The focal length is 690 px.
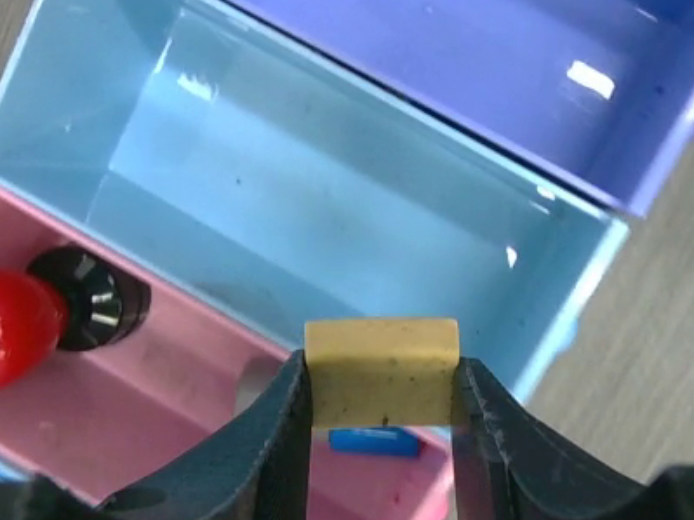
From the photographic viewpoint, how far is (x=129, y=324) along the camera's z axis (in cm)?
25.9

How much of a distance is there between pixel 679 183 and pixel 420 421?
147mm

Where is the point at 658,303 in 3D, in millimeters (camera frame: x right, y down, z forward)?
(113, 16, 238)

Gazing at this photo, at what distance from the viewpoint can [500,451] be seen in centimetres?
9.0

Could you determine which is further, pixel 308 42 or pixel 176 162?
pixel 176 162

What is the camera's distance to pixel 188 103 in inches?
10.15

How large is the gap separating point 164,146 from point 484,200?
12.0cm

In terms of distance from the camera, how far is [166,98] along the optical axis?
25.9 cm

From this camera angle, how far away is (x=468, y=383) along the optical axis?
0.403 feet

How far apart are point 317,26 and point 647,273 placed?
14.8cm

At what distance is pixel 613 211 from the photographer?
17.1 cm

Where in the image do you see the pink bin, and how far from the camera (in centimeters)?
[169,425], 26.2 centimeters

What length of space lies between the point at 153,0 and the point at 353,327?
15.1 cm

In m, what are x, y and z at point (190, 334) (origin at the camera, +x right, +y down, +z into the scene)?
(-0.060, 0.029, 0.268)

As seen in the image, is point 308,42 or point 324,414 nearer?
point 324,414

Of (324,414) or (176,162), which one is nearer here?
(324,414)

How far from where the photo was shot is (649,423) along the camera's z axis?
0.243 metres

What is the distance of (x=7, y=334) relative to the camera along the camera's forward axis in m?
0.200
